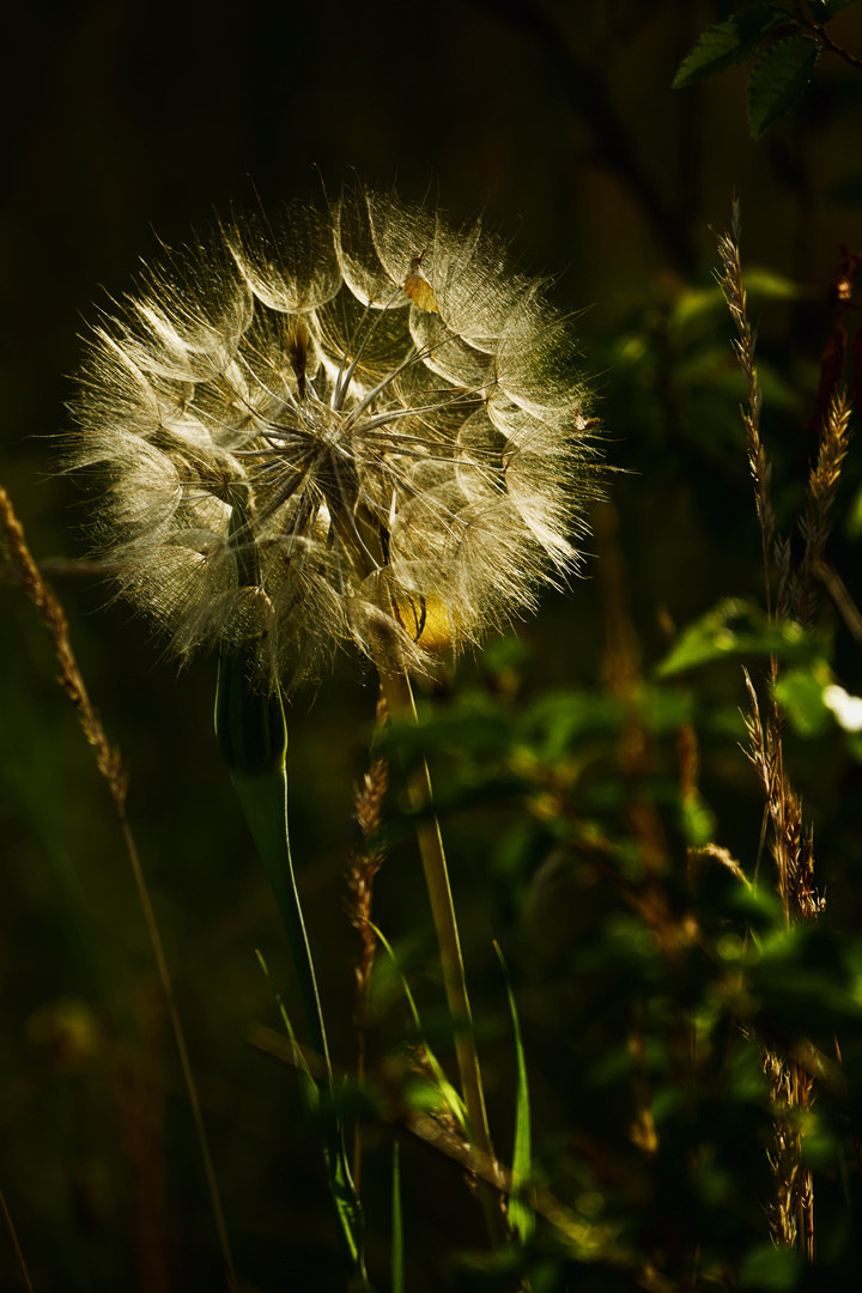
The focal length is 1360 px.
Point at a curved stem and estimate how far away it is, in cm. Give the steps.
Position in the image: (450, 955)
Edges: (400, 673), (501, 1243)
Apparent size = √((501 − 400)² + (1243 − 673)²) = 579 px
Real size ≈ 10.7 cm
Distance = focal length × real size / apparent size = 1360 × 10.7 / 579 = 25.1 cm
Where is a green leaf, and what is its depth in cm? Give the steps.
Position in the image: (522, 1131)
Edges: (497, 942), (524, 1243)
Apparent size = √((524 − 497)² + (1243 − 942)²) = 302 px
Real size ≈ 5.3 cm
Distance = focal length × real size / apparent size = 1360 × 5.3 / 302 = 23.9 cm
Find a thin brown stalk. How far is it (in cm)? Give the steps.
Position in the image: (774, 746)
Edges: (734, 204), (812, 1258)
Apparent size = √((812 − 734)² + (1258 − 204)²) = 1057 px
Real size ≈ 17.8 cm
Distance = focal length × real size / apparent size = 1360 × 17.8 / 1057 = 22.9 cm
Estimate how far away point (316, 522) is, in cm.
28.7
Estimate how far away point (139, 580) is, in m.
0.277
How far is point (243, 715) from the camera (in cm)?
25.4
